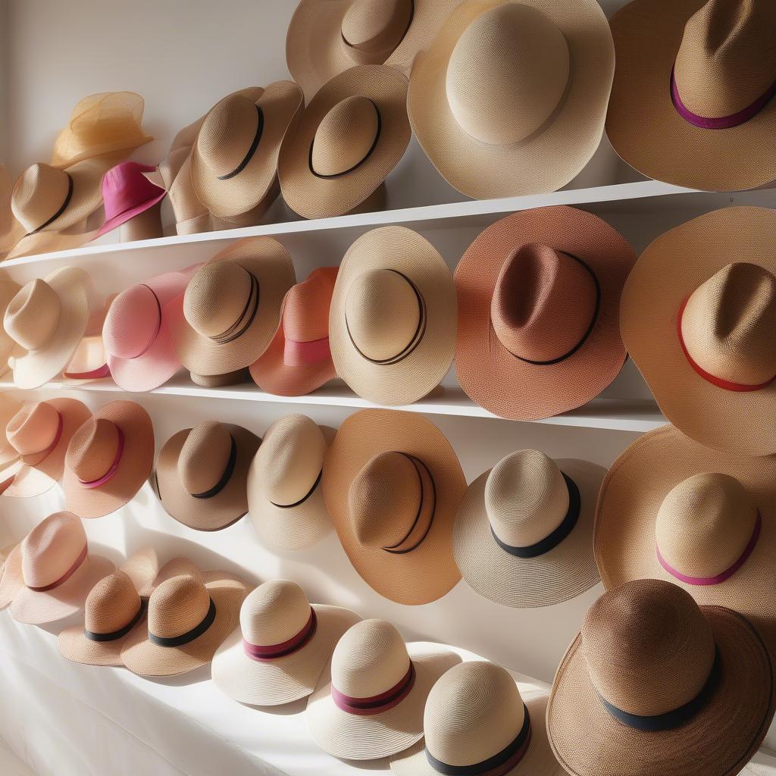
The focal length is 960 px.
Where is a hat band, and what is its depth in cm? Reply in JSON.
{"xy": [555, 534], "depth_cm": 162.3}
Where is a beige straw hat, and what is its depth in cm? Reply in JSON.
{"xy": [395, 503], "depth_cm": 177.5}
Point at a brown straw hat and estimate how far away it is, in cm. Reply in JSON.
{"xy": [541, 313], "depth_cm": 152.1}
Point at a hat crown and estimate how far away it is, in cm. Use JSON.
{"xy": [647, 646], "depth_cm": 133.9}
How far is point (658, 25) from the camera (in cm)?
151.6
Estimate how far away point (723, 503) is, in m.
1.398
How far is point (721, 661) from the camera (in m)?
1.391
